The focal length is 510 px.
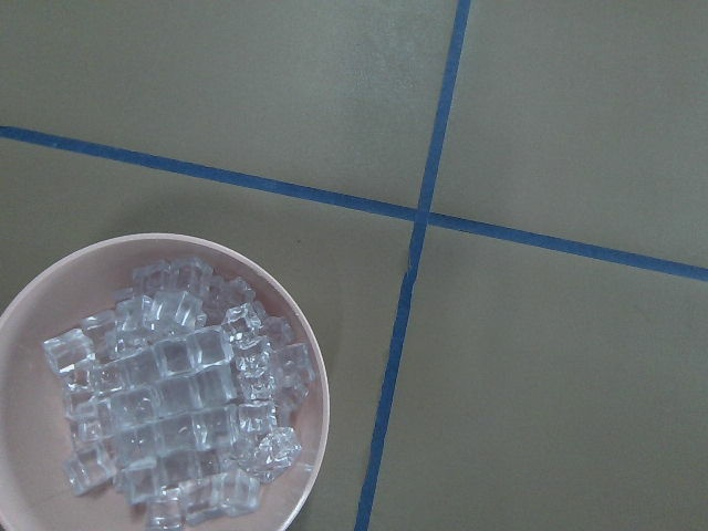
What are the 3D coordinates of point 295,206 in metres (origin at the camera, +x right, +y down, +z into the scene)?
(-0.046, -0.045, 0.398)

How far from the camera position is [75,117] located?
1.313ft

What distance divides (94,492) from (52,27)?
354 millimetres

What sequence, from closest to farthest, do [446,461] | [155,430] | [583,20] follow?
[155,430] < [446,461] < [583,20]

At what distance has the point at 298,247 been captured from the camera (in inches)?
15.59

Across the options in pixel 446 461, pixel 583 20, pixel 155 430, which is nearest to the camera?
pixel 155 430

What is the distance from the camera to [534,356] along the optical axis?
0.394 m

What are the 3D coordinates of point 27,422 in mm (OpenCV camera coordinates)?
(-207, 100, 321)

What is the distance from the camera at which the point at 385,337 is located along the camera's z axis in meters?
0.392

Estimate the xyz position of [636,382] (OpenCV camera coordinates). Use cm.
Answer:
(21.7, 9.1, 39.4)

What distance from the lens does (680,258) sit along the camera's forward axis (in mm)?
403

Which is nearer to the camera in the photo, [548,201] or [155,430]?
[155,430]

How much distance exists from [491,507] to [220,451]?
8.12 inches

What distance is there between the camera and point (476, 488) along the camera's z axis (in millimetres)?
385

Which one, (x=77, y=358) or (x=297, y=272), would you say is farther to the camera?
(x=297, y=272)

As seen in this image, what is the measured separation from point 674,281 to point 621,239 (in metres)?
0.053

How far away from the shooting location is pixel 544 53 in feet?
1.357

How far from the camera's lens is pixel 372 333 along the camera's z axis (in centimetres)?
39.2

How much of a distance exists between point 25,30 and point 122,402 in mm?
306

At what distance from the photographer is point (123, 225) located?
1.293 ft

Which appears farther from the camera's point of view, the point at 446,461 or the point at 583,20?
the point at 583,20

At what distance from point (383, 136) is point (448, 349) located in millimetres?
174

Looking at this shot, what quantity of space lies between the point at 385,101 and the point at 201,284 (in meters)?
0.203
